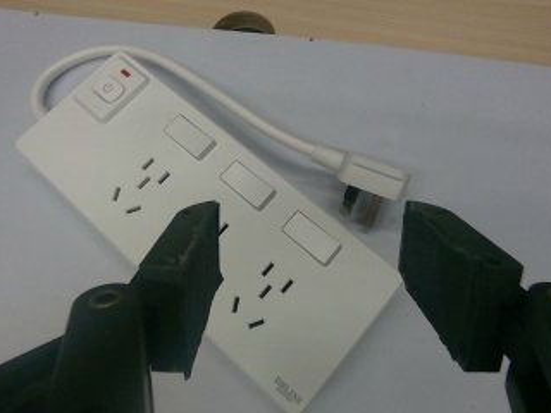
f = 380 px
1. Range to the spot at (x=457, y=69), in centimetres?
roughly 24 cm
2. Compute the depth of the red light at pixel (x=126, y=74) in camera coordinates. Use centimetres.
roughly 22 cm
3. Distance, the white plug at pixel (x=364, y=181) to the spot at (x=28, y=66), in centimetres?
roughly 24 cm
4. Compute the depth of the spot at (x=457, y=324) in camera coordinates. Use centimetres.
roughly 8 cm
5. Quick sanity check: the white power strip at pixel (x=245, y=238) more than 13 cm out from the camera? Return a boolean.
true
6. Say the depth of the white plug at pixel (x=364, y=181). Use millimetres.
roughly 190 mm
